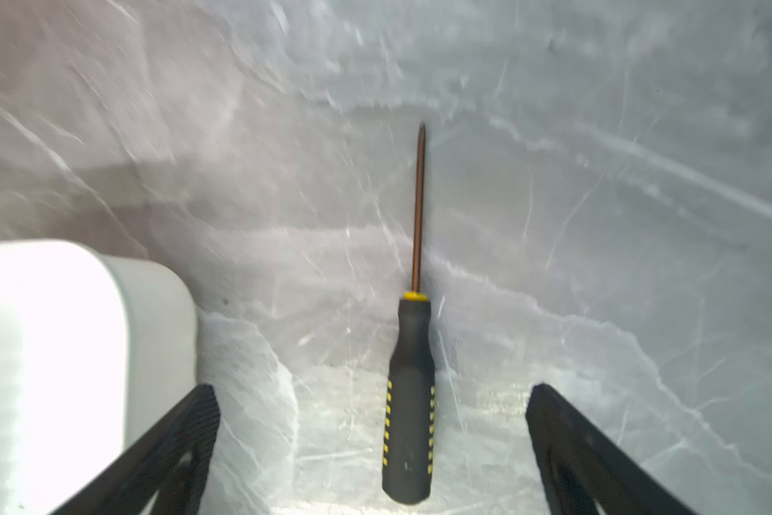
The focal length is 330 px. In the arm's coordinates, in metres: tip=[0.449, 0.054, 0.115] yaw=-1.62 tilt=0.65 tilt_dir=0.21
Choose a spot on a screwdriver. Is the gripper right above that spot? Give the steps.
Screwdriver: at (406, 441)
Where the gripper would land: (406, 342)
Offset right in the image ≈ 0.000 m
Offset up in the image ≈ -0.042 m
Image right, in the arm's axes = (cos(yaw), sin(yaw)) = (cos(-1.62), sin(-1.62)) = (-0.049, -0.999)
Image up, in the arm's axes = (-sin(yaw), cos(yaw)) = (0.999, -0.049)
Move = offset right × image right + offset up × image up = 0.000 × (-0.049, -0.999) + (-0.042) × (0.999, -0.049) = (-0.042, 0.002) m
Target = tip + move = (0.449, 0.054) + (-0.042, 0.002) = (0.407, 0.056) m
Length of the move = √((-0.042)² + 0.002²) = 0.042 m
Lined up (within 0.02 m)? 0.042 ≥ 0.02, so no
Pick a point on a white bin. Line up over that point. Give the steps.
White bin: at (61, 328)
Where the gripper would land: (406, 342)
Offset right in the image ≈ -0.251 m
Offset up in the image ≈ -0.003 m
Image right, in the arm's axes = (cos(yaw), sin(yaw)) = (cos(-1.62), sin(-1.62)) = (-0.049, -0.999)
Image up, in the arm's axes = (-sin(yaw), cos(yaw)) = (0.999, -0.049)
Move = offset right × image right + offset up × image up = -0.251 × (-0.049, -0.999) + (-0.003) × (0.999, -0.049) = (0.009, 0.251) m
Target = tip + move = (0.449, 0.054) + (0.009, 0.251) = (0.458, 0.305) m
Length of the move = √(0.009² + 0.251²) = 0.251 m
Lined up before the move (within 0.02 m)? 0.251 ≥ 0.02, so no
